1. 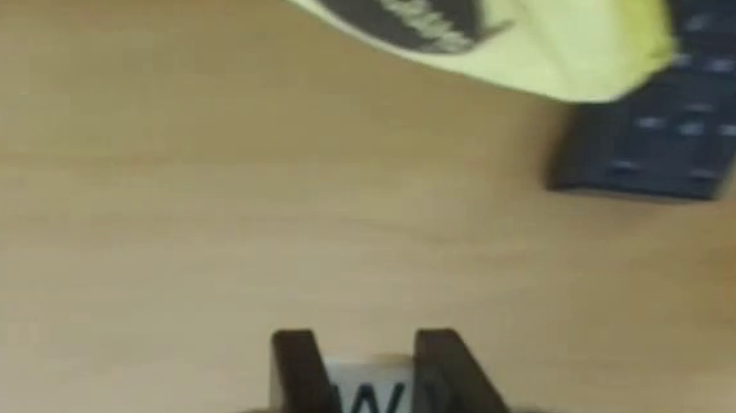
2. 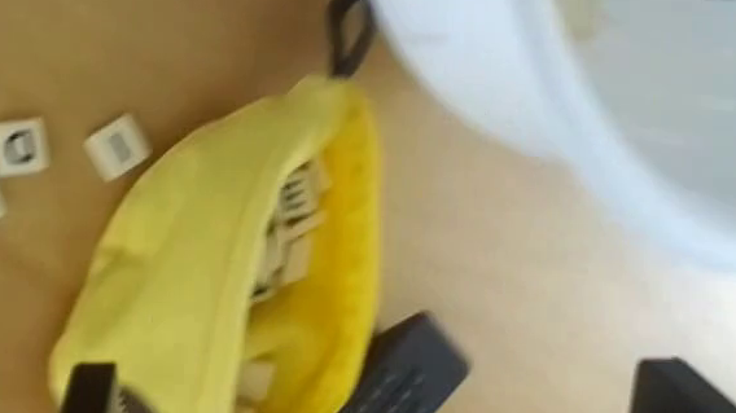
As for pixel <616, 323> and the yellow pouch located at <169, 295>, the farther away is pixel <616, 323>.
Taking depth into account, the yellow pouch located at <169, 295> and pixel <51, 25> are 4.1 inches apart.
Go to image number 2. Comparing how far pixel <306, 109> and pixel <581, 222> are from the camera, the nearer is pixel <306, 109>.
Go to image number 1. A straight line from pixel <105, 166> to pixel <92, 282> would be 1.4 inches long.
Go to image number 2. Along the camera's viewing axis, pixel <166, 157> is 13.8 inches out.
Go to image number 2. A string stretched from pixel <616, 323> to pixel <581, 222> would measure 2.6 inches.
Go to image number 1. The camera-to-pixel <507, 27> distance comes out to 8.4 inches.
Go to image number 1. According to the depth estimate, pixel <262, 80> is 9.4 inches from the camera.
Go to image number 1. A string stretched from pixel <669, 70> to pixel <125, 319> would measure 6.0 inches.
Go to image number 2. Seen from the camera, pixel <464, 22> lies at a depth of 12.2 inches.
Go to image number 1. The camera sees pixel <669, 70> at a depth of 10.0 inches.
